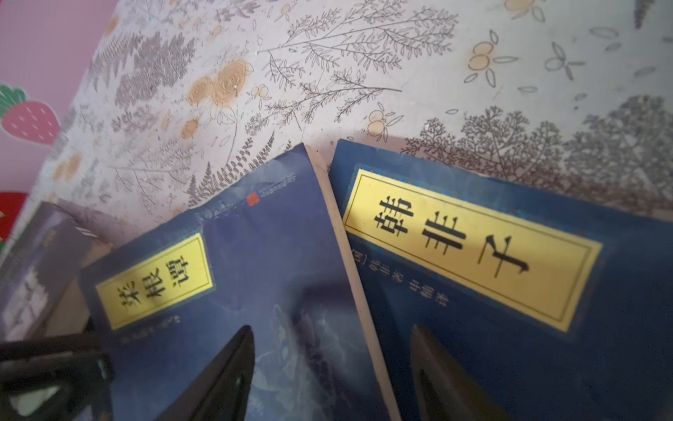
Out of the book near (x=249, y=260) and the yellow label near (x=522, y=262), which is closer to the end effector?
=> the book
